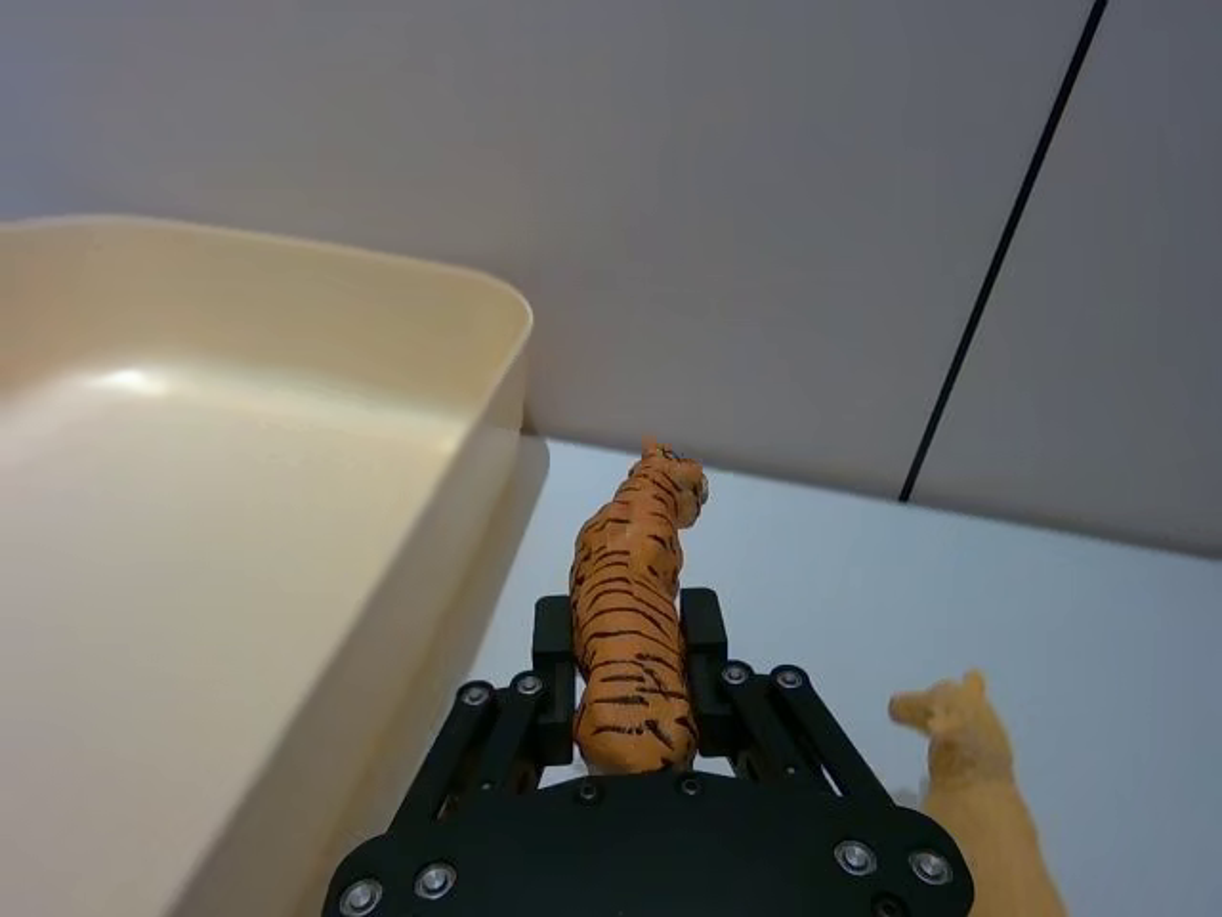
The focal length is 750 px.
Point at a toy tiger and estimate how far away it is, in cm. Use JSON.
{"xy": [631, 574], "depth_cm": 16.3}
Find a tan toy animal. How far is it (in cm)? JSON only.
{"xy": [974, 782], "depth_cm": 18.2}
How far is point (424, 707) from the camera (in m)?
0.247
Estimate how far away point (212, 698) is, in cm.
24.7
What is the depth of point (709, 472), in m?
0.366
